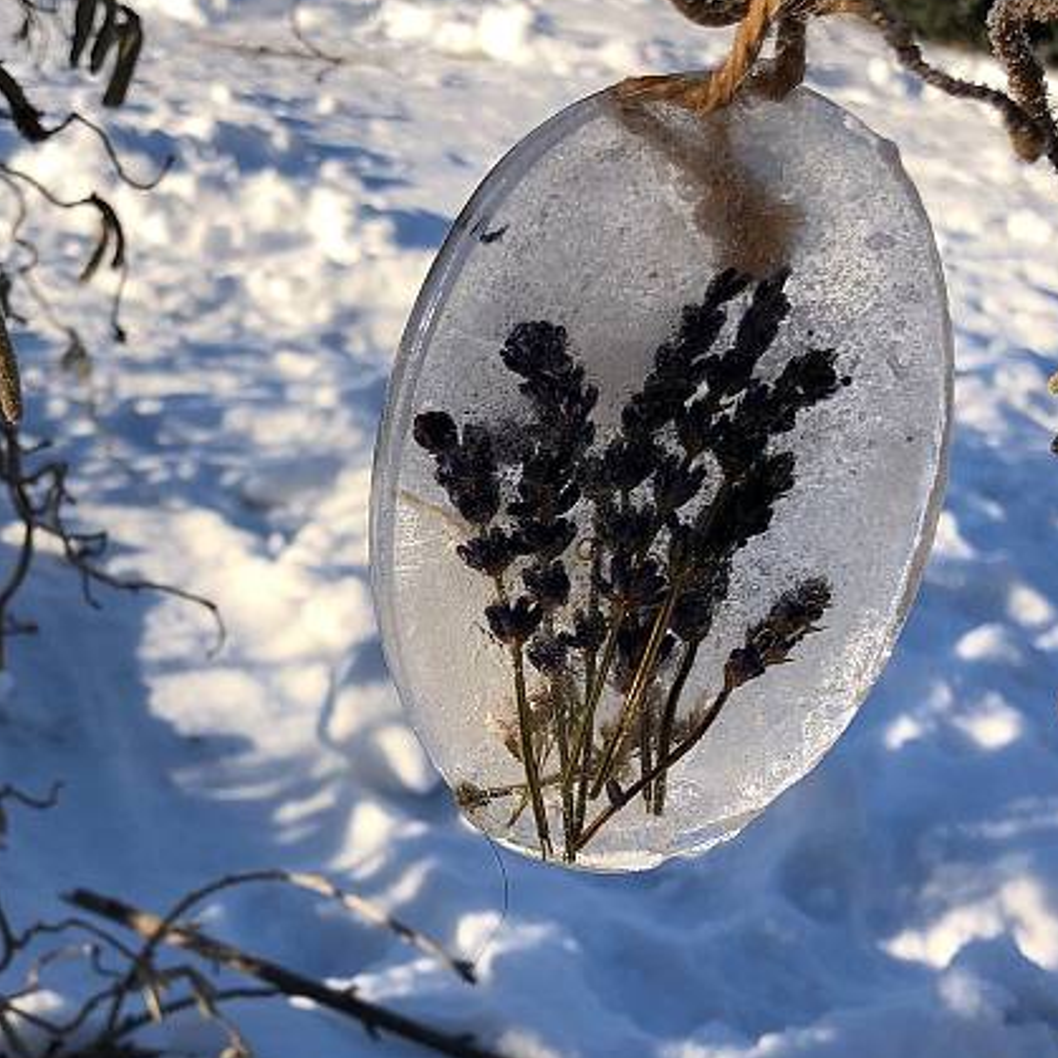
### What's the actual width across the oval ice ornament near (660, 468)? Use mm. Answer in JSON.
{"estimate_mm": 95}

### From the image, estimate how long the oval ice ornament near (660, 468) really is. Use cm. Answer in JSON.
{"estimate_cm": 13.5}

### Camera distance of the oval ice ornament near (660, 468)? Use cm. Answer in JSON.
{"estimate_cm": 44.5}

